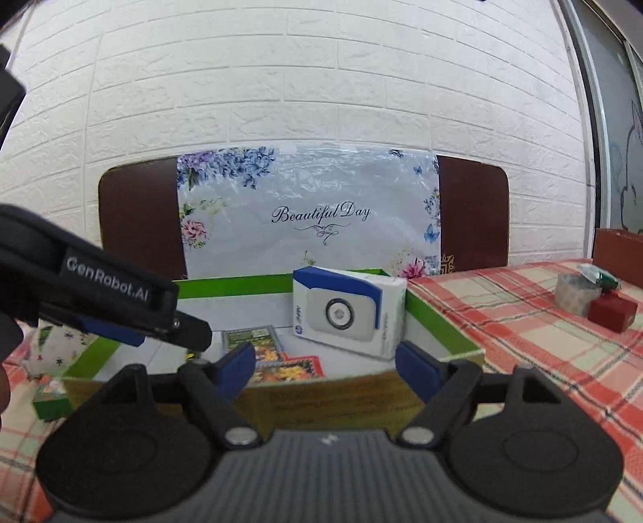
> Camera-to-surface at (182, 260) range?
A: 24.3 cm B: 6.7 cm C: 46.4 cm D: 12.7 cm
C: 46.4 cm
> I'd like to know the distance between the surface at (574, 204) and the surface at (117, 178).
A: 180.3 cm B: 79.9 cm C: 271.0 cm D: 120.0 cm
D: 120.0 cm
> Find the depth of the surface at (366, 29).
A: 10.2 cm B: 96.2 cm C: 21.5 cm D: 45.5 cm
D: 45.5 cm
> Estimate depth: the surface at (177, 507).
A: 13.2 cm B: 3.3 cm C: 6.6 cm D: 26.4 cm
B: 3.3 cm
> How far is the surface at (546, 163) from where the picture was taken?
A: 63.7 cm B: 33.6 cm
A: 63.7 cm
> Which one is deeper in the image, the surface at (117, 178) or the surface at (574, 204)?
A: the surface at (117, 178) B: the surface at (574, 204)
B: the surface at (574, 204)
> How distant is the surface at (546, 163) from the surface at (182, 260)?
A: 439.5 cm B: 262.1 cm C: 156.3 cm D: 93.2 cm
D: 93.2 cm
